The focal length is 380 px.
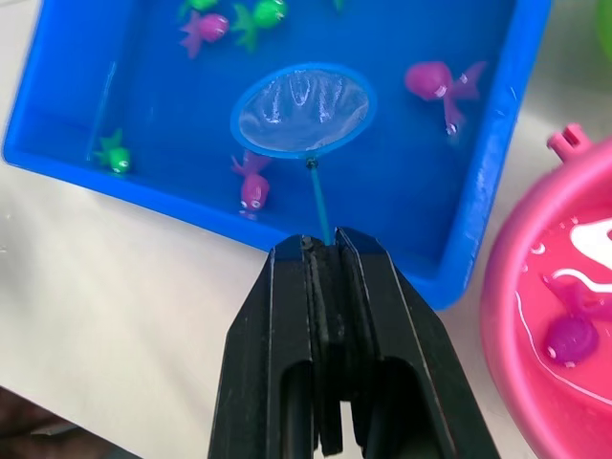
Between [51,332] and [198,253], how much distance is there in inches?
7.08

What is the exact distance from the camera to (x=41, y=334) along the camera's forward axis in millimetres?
336

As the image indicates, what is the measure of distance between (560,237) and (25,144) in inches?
12.08

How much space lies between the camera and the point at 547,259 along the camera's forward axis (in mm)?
167

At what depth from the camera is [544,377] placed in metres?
0.16

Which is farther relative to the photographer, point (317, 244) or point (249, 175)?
point (249, 175)

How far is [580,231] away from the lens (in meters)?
0.16

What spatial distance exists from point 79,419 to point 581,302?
35.7 cm

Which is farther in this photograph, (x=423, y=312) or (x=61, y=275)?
(x=61, y=275)

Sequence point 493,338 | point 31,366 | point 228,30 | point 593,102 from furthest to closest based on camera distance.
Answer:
1. point 31,366
2. point 228,30
3. point 593,102
4. point 493,338

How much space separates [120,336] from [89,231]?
0.310 feet

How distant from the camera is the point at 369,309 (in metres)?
0.06

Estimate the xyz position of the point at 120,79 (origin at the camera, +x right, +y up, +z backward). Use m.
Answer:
(-0.138, 0.109, -0.276)

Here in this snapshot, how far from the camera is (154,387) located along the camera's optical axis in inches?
10.80

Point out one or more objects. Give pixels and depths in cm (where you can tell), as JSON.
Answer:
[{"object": "pink fish", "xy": [571, 337], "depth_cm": 16.1}, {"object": "small net", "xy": [303, 107]}]

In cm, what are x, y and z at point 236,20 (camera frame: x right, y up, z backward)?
(-4.6, 13.5, -24.5)

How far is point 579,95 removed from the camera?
173 mm

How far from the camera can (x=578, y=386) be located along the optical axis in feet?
0.53
